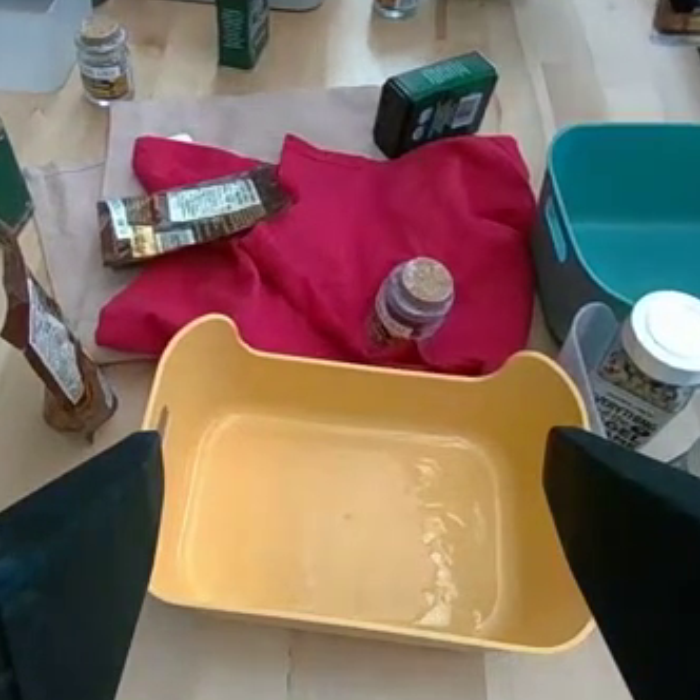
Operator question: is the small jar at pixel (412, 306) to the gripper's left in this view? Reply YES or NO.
NO
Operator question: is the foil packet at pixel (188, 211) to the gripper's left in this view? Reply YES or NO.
YES
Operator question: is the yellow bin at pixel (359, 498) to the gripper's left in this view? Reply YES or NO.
NO
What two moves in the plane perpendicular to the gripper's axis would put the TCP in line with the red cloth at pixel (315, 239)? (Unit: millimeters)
right by 10 mm and down by 34 mm
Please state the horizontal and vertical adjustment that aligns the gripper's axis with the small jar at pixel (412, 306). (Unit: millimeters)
right by 62 mm and down by 56 mm
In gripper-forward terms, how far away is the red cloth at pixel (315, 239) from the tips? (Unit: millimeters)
~357 mm
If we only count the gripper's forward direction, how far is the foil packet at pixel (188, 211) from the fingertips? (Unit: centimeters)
~36.5 cm
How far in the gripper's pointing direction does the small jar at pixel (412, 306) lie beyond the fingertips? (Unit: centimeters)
~27.7 cm
